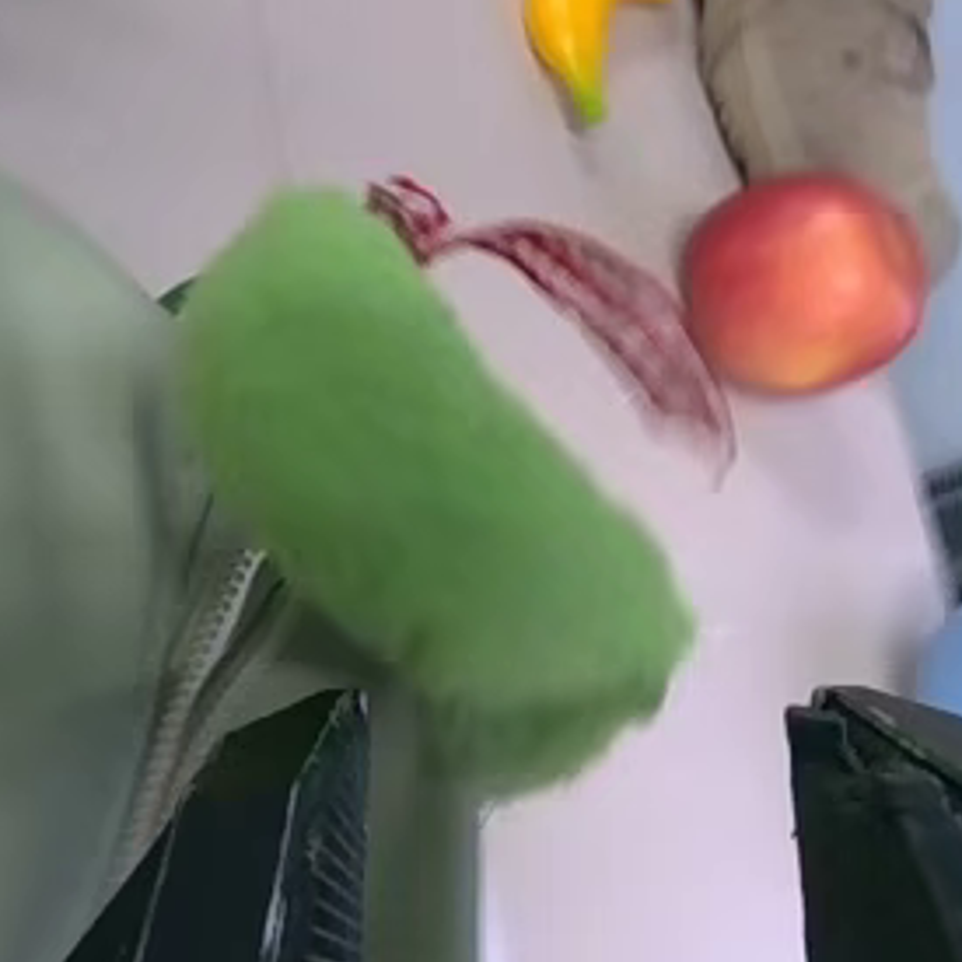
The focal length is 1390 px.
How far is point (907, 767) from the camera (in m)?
0.082
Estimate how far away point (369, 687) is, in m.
0.117
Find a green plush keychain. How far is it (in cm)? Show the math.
Location: (411, 498)
Opposite edges: (217, 257), (614, 736)
Span in pixels = √((614 - 217)² + (736 - 257)²) = 622 px
Physical span ≈ 5.1 cm
Depth = focal length · physical span / span in pixels = 1390 · 5.1 / 622 = 11.4 cm
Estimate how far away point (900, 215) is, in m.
0.462
